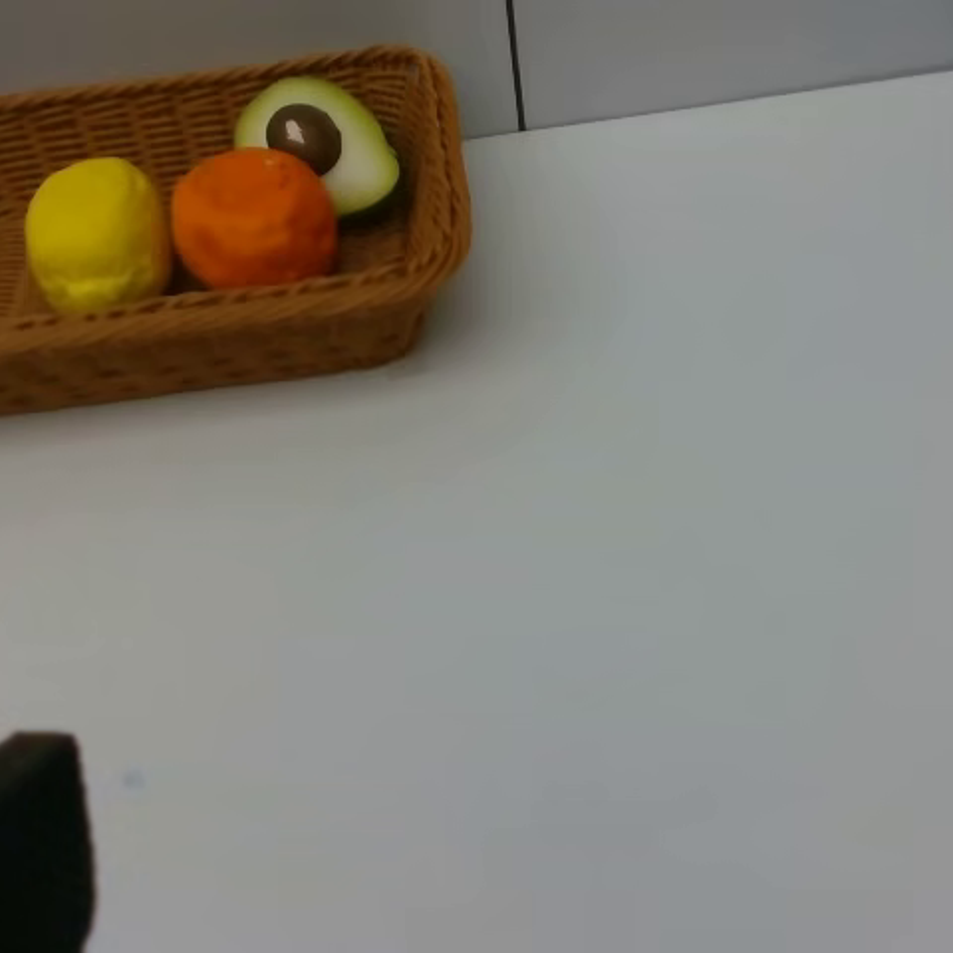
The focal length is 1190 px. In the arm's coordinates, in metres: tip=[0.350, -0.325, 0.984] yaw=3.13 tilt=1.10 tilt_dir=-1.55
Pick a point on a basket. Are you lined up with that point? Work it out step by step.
Basket: pixel (195, 350)
Going straight down, the gripper lands: below the picture
Error right in the picture ≈ -0.161 m
Error up in the picture ≈ 0.323 m
Picture right, in the arm's axes = (cos(yaw), sin(yaw)) = (cos(3.13), sin(3.13)) = (-1.000, 0.012)
Picture up, in the arm's axes = (-sin(yaw), cos(yaw)) = (-0.012, -1.000)
Move = error right × picture right + error up × picture up = -0.161 × (-1.000, 0.012) + 0.323 × (-0.012, -1.000) = (0.157, -0.325) m
Target = tip + move = (0.350, -0.325) + (0.157, -0.325) = (0.507, -0.650) m
Distance to move = √(0.157² + (-0.325)²) = 0.361 m
Lined up (within 0.02 m)? 0.361 ≥ 0.02, so no
